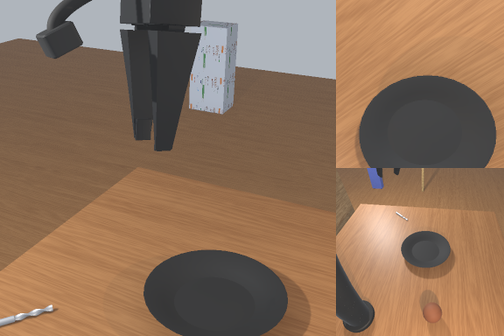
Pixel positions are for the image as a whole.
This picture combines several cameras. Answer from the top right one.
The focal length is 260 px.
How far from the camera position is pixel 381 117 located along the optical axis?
1.353ft

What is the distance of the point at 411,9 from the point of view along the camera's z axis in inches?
14.95

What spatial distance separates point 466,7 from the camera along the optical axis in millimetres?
383

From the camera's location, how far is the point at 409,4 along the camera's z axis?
37.8cm

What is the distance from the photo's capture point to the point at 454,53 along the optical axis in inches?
15.72

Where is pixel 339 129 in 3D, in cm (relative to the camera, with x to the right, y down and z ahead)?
(-13.7, 7.8, 42.7)

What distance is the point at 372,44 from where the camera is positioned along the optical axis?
39.0 centimetres

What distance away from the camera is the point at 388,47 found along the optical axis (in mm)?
393

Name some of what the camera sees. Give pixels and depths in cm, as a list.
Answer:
- plate (427, 133): 43.0 cm

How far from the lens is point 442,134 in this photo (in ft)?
1.413
